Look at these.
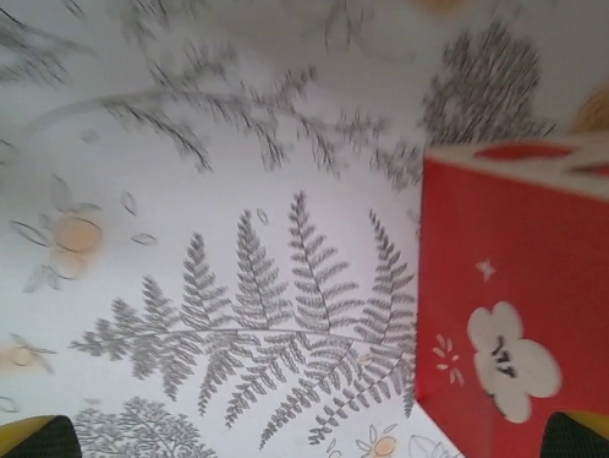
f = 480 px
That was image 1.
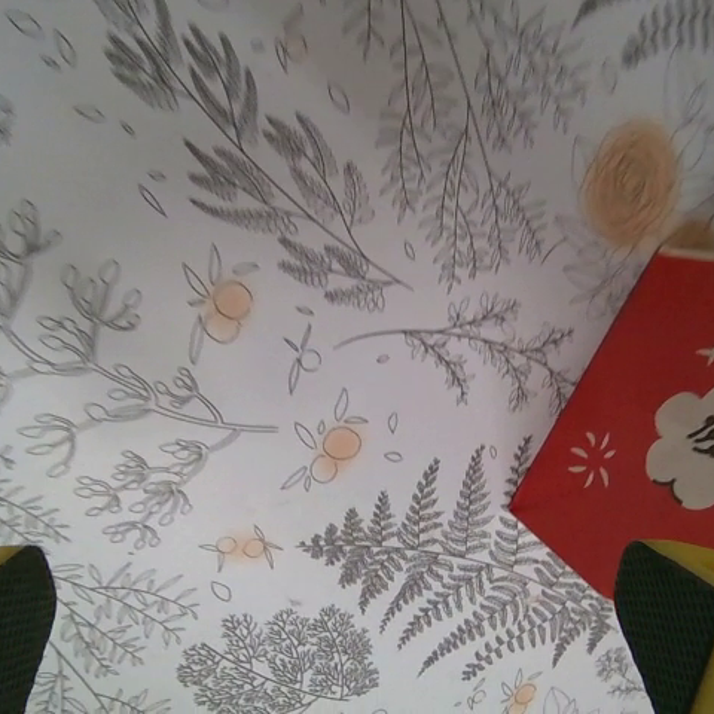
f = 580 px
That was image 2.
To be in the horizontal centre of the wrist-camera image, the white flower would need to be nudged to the left.
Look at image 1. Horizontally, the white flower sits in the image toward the right.
